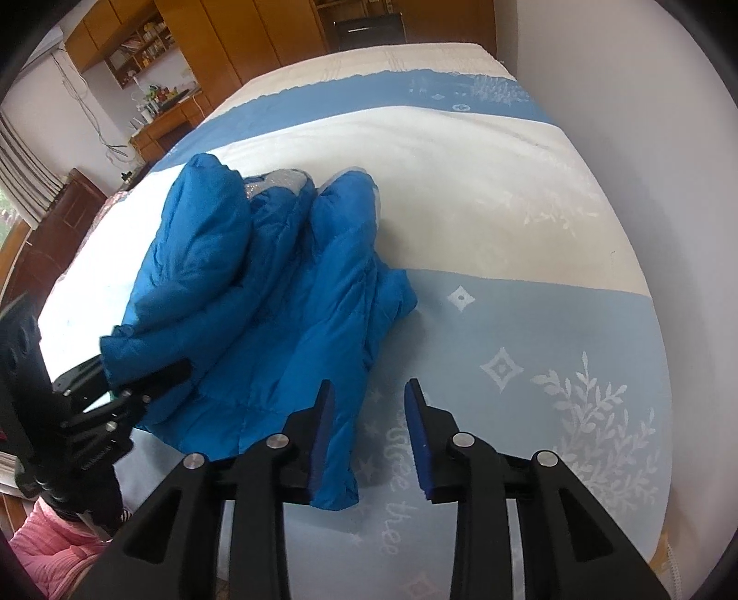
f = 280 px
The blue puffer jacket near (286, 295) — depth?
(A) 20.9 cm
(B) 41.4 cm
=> (A)
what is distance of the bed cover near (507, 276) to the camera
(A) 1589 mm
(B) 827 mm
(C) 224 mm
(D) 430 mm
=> (C)
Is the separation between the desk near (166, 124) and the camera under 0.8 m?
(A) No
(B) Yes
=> (A)
